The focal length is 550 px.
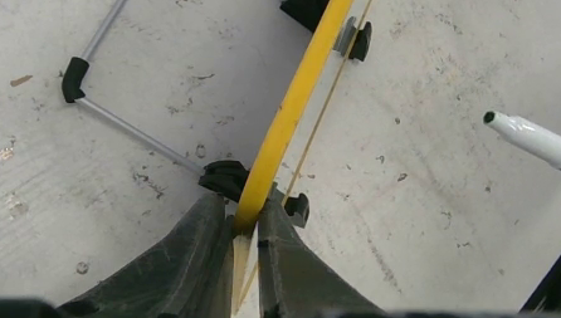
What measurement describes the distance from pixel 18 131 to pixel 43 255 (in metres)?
0.069

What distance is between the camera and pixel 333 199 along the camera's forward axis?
1.281 ft

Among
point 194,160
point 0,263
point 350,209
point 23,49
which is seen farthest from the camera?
point 350,209

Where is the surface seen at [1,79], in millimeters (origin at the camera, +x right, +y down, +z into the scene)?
(-153, -44, 292)

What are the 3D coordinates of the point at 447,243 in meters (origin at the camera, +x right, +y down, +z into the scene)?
(0.132, 0.067, 0.439)

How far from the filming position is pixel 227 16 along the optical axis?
37.2 cm

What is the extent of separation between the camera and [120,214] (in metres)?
0.313

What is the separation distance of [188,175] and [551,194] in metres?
0.361

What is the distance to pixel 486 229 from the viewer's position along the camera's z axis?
0.464 m

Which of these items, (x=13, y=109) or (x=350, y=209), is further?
(x=350, y=209)

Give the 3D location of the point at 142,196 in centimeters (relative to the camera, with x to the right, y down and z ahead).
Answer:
(-8.2, 2.2, 32.1)

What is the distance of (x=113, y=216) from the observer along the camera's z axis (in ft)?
1.018

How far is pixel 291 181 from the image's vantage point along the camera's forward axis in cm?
37.4

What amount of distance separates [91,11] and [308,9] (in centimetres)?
15.4

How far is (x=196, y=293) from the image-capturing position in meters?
0.082

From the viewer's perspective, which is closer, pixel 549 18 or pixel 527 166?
pixel 527 166

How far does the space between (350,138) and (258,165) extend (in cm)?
28.3

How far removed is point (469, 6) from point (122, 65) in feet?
1.103

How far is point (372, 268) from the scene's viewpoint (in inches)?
15.62

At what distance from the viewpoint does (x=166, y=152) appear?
0.332 m

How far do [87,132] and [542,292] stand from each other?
408mm

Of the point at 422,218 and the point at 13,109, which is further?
the point at 422,218

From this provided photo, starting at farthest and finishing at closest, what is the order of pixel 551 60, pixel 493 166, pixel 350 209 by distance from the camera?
pixel 551 60
pixel 493 166
pixel 350 209
